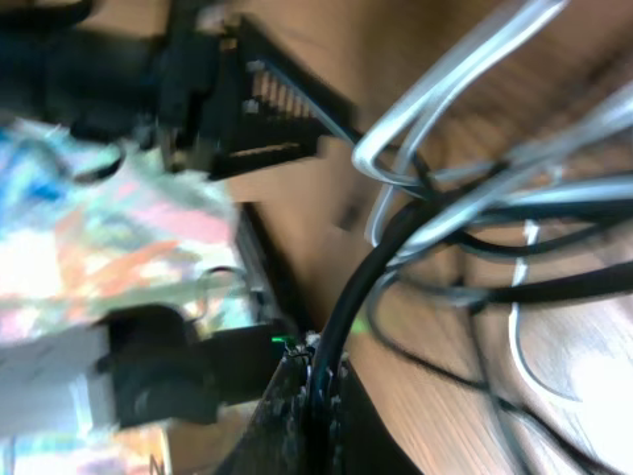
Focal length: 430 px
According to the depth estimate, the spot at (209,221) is 0.99 m from the camera.
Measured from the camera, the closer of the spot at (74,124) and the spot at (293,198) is the spot at (74,124).
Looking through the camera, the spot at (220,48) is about 0.19 m away.
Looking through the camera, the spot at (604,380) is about 0.16 m away.
